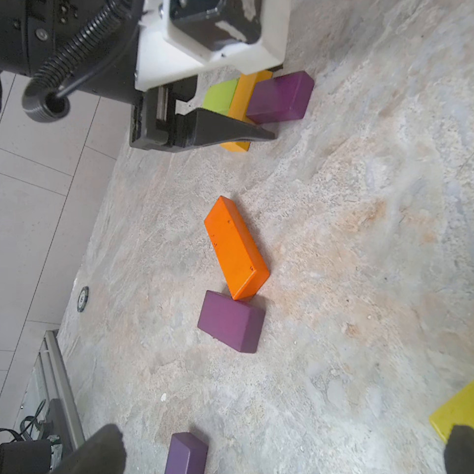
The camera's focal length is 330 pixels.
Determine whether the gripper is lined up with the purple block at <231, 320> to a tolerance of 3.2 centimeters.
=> No.
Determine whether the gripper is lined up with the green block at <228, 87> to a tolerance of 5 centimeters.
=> No.
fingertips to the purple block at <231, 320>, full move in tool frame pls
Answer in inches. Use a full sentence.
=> The gripper should go 1.5 inches to the left, 2.3 inches down and 5.1 inches forward.
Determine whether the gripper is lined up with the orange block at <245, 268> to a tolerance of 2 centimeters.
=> No.
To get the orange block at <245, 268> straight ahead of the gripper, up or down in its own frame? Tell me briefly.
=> The gripper should go down.
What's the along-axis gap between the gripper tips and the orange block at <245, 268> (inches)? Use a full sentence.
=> Ignoring sideways offset, the orange block at <245, 268> is ahead of the fingertips along the gripper's pointing direction by 5.7 inches.
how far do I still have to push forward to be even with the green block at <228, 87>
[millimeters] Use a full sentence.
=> Projected onto the approach axis, the distance from the fingertips to the green block at <228, 87> comes to 300 millimeters.
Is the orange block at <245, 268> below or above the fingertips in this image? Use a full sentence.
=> In the image, the orange block at <245, 268> is above the fingertips.
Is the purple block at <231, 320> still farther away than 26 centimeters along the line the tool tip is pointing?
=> No.
